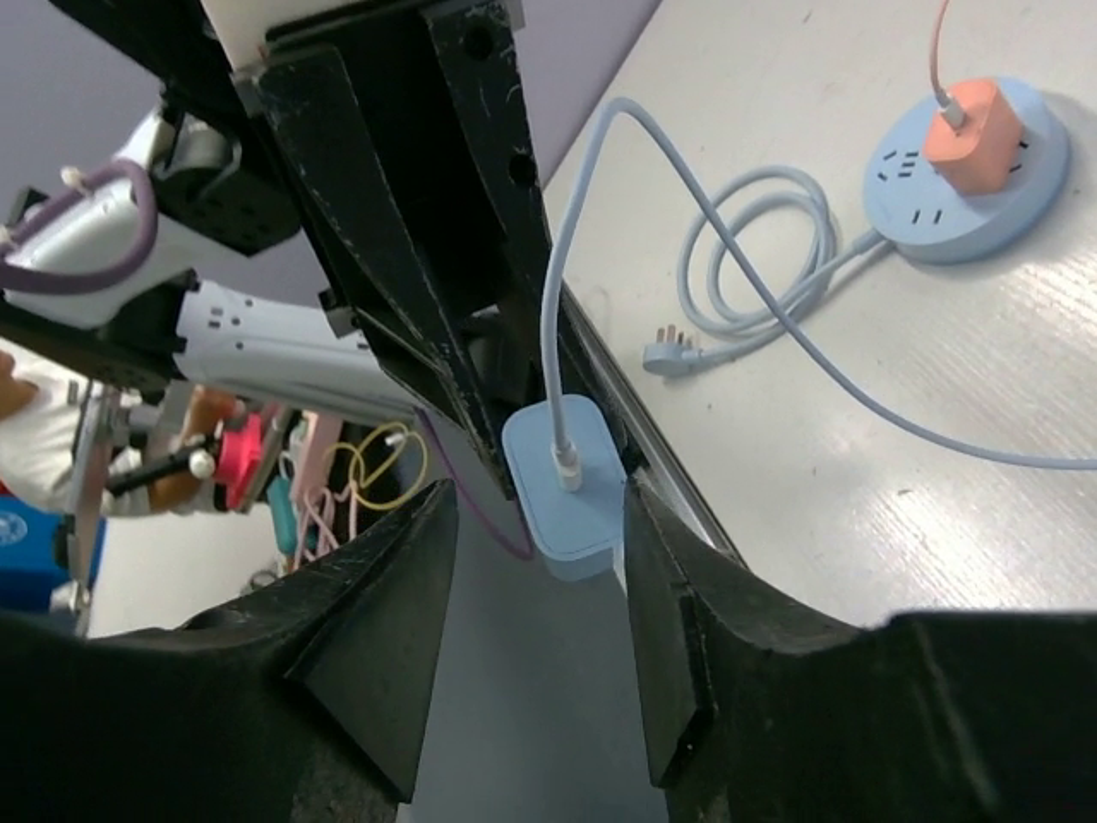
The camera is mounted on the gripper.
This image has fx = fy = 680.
the depth at the round power strip at (1029,198), in cm?
Answer: Approximately 35.0 centimetres.
the depth at the three-pin plug at (669,355), in cm?
Answer: Approximately 52.8 centimetres.
the depth at the orange adapter at (974,138), in cm?
Answer: Approximately 32.9 centimetres.
